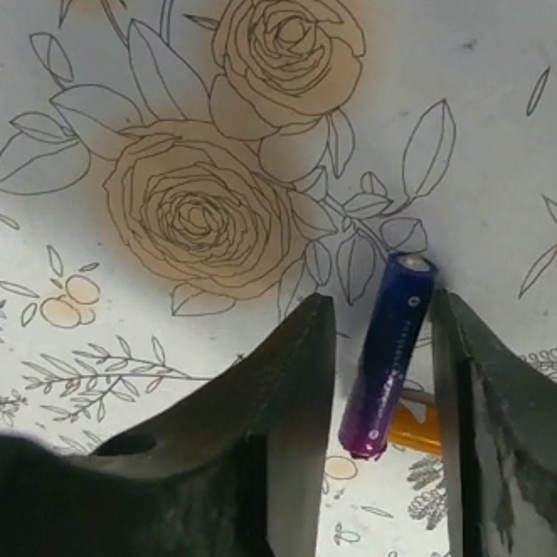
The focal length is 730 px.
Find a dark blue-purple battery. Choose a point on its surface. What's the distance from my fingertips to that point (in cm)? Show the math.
Where the fingertips would meet: at (383, 311), depth ≈ 14.9 cm
Dark blue-purple battery: at (408, 281), depth ≈ 14.2 cm
Forward = object depth − fingertip depth = 14.2 − 14.9 = -0.7 cm
Right of the fingertips ≈ 0.5 cm
Down from the fingertips ≈ -0.7 cm
Straight-line distance = √(forward² + right² + down²) = √((-0.7)² + 0.5² + (-0.7)²) = 1.1 cm
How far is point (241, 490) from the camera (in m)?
0.065
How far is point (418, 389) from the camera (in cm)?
16.1
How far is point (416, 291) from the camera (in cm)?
14.3
